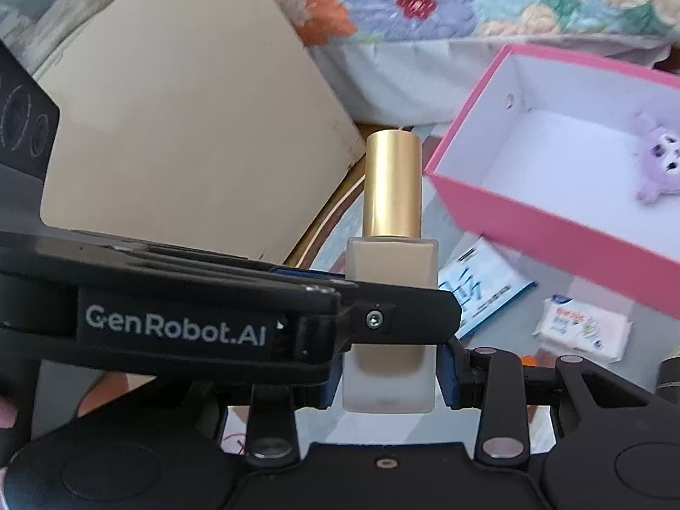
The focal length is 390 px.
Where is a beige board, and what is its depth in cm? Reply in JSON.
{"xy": [202, 131], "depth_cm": 37.0}
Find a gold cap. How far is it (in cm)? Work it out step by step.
Pixel: (392, 152)
Edges: (364, 182), (421, 184)
Apparent size = √((421 - 364)² + (184 - 182)²) = 57 px
Actual size ≈ 2.1 cm
Depth = focal length × actual size / apparent size = 390 × 2.1 / 57 = 14.4 cm
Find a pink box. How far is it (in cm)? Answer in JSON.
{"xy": [536, 169], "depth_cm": 43.4}
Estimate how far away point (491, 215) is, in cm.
36.0
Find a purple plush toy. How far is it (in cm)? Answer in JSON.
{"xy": [677, 164], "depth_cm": 32.2}
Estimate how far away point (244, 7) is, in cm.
34.6
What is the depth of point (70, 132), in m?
0.258
